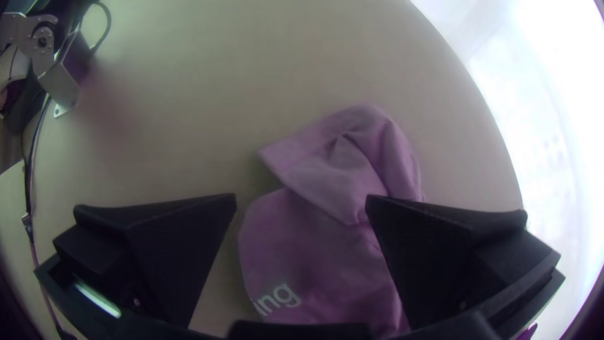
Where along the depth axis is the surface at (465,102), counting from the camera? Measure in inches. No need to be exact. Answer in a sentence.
From the viewpoint of this photo, the surface at (465,102) is 11 inches away.
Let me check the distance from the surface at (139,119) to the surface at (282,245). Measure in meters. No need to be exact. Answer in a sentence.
The surface at (139,119) and the surface at (282,245) sit about 0.17 meters from each other.
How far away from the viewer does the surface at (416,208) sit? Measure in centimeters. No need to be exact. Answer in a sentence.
In camera coordinates, the surface at (416,208) has a depth of 7 centimeters.
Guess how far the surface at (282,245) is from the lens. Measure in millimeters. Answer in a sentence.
The estimated depth of the surface at (282,245) from the camera is 118 millimeters.
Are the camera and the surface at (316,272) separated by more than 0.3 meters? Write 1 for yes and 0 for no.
0
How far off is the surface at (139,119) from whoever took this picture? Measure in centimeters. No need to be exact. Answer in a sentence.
The surface at (139,119) sits 16 centimeters from the camera.
